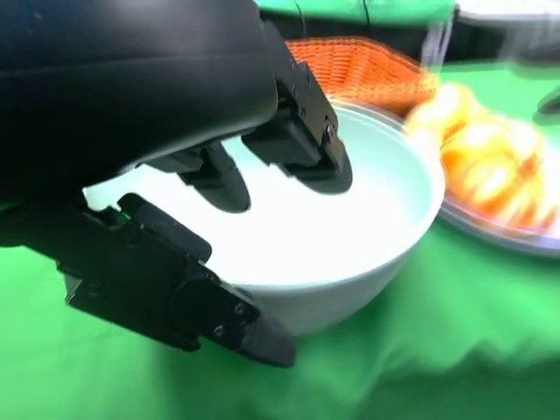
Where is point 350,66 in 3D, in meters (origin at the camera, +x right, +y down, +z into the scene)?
(0.088, -0.196, 0.466)

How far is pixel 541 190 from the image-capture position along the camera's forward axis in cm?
27.3

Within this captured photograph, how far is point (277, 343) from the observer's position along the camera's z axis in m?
0.098

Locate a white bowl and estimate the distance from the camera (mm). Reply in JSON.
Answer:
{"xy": [376, 219], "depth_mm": 202}

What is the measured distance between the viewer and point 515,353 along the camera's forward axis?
19.8 centimetres

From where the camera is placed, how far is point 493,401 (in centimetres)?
19.5

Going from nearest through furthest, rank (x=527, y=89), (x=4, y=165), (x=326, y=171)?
(x=4, y=165), (x=326, y=171), (x=527, y=89)

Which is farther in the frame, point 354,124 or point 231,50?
point 354,124

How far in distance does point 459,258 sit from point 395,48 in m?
0.885

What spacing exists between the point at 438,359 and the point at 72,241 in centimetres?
20.1

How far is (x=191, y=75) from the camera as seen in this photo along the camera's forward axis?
0.189 ft

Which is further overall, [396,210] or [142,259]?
[396,210]

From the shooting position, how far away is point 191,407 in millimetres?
177

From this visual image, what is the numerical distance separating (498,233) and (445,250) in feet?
0.134

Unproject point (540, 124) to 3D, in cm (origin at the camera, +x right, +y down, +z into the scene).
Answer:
(31.0, -10.5, 41.1)

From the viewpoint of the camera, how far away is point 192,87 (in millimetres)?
58

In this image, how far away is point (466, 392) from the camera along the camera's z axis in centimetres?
19.4
